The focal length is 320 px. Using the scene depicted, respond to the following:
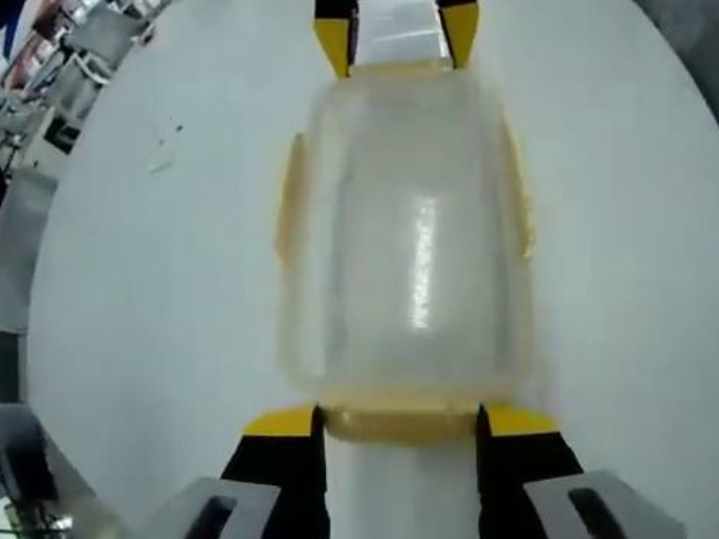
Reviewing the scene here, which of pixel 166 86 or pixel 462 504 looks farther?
pixel 166 86

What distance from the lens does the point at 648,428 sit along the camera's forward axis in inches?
4.65

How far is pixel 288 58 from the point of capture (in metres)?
0.293

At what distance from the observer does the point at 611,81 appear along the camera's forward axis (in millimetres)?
176

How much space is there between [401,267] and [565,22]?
308 millimetres

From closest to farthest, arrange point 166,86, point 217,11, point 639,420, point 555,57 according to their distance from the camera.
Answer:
point 639,420, point 555,57, point 166,86, point 217,11

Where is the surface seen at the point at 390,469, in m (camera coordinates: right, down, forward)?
(0.015, 0.119, 0.165)

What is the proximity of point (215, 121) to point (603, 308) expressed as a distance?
0.384 meters

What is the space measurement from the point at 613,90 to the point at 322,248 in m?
0.266

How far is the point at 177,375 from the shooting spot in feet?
0.758

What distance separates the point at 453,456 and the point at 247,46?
0.484 meters

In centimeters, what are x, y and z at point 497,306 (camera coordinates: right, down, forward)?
(7.2, 2.0, 15.8)

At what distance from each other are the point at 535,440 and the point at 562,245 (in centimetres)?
13.5

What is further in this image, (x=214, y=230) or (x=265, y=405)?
(x=214, y=230)

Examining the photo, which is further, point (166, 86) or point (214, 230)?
point (166, 86)

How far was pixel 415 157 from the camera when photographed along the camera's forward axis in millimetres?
196

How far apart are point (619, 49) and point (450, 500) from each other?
401 millimetres

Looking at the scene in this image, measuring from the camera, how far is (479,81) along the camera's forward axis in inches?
8.33

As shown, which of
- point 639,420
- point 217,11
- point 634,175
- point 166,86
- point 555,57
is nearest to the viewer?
point 639,420

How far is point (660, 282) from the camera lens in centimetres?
13.7

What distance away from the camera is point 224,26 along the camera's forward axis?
1.305 feet

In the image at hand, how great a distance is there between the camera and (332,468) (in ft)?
0.576

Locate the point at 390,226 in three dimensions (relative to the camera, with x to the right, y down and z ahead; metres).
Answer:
(0.018, -0.025, 0.189)
